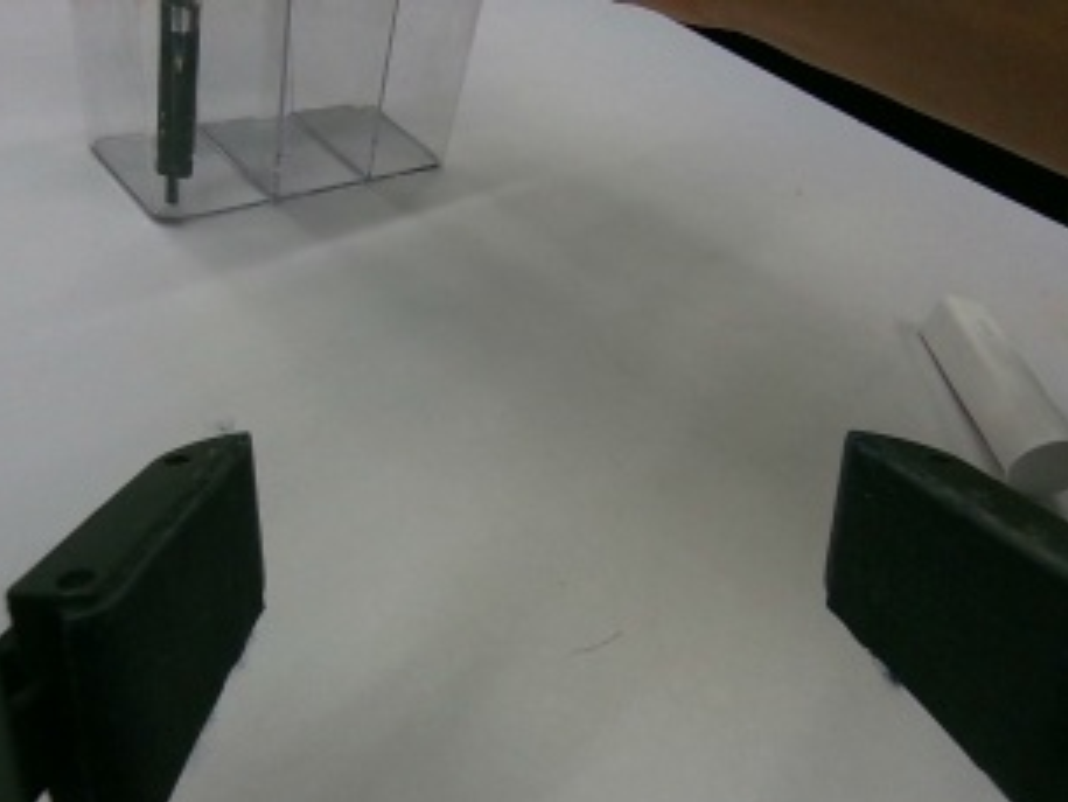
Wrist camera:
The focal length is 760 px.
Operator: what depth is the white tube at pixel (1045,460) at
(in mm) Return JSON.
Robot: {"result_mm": 251}
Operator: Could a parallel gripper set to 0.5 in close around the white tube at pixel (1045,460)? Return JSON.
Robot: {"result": false}
